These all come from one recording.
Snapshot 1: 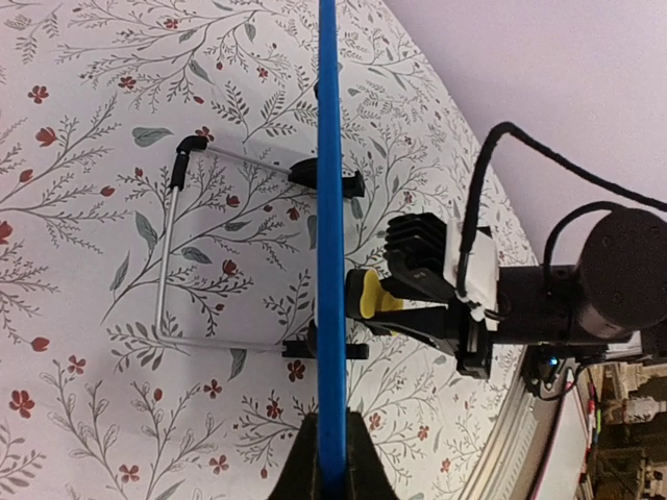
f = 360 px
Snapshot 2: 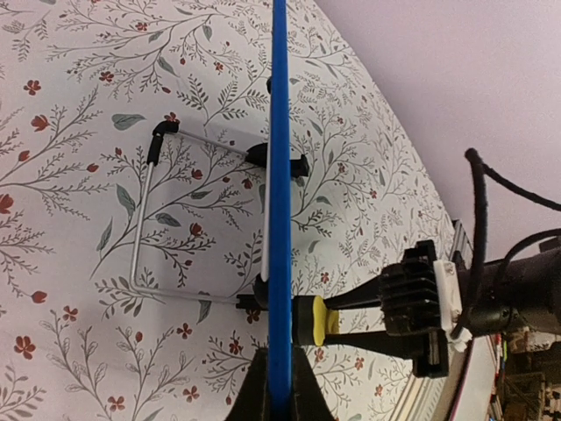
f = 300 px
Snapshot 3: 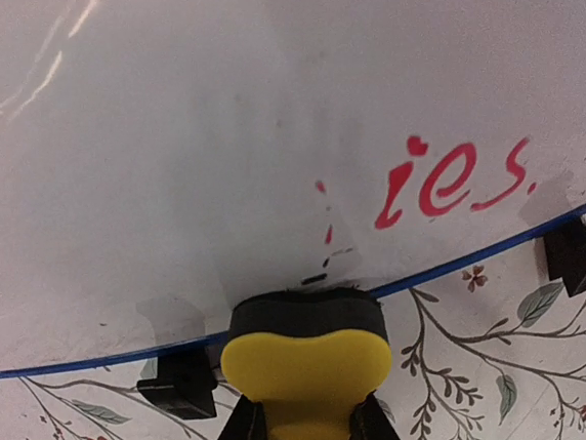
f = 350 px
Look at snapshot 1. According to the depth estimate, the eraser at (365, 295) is 10 inches from the camera.
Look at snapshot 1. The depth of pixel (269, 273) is 11 inches.
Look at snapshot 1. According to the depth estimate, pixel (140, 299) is 8 inches from the camera.
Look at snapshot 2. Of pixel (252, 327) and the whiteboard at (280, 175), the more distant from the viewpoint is pixel (252, 327).
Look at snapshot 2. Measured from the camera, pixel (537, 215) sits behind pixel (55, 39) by 14 inches.
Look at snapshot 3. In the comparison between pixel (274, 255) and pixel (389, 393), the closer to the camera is pixel (274, 255).
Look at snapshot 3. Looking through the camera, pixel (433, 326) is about 5 inches away.
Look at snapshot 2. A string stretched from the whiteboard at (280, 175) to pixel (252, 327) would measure 8 inches.
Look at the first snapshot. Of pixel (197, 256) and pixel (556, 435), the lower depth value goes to pixel (197, 256).
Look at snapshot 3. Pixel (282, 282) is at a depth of 3 inches.
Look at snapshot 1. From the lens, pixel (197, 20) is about 11 inches away.
